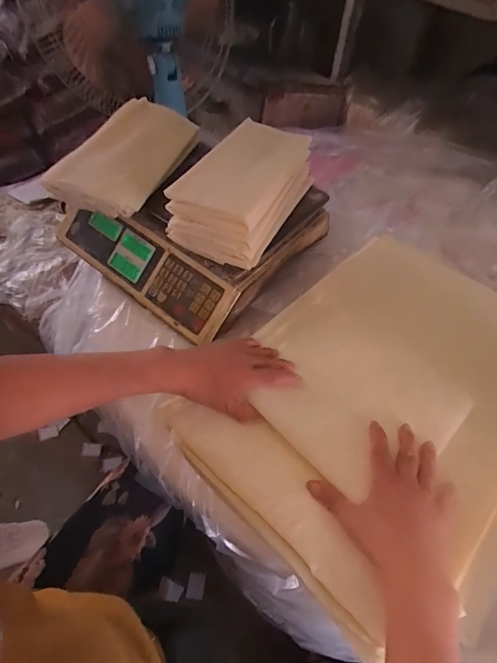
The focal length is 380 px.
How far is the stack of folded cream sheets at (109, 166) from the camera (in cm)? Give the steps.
Endpoints: (70, 207), (179, 114)
True span ≈ 21.8 cm
Apparent span = √((179 - 70)² + (207 - 114)²) = 143 px
Distance from the camera = focal length × true span / apparent span = 380 × 21.8 / 143 = 57.9 cm
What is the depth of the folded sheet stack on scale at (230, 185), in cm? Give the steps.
Endpoints: (280, 130), (194, 253)
True span ≈ 21.3 cm
Apparent span = √((280 - 194)² + (253 - 130)²) = 150 px
Distance from the camera = focal length × true span / apparent span = 380 × 21.3 / 150 = 54.0 cm
